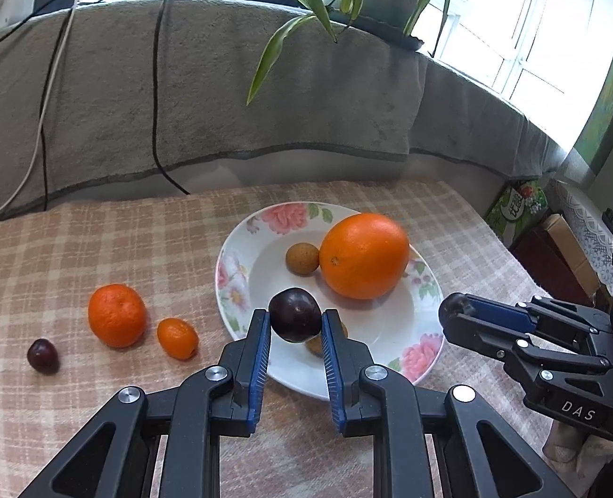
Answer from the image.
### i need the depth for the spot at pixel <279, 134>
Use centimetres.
~30.5cm

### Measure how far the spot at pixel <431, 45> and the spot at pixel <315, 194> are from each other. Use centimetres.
~136.8cm

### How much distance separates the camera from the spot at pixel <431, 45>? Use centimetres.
~109.0cm

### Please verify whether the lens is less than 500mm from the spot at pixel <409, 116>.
yes

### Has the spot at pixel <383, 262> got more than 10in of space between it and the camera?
no

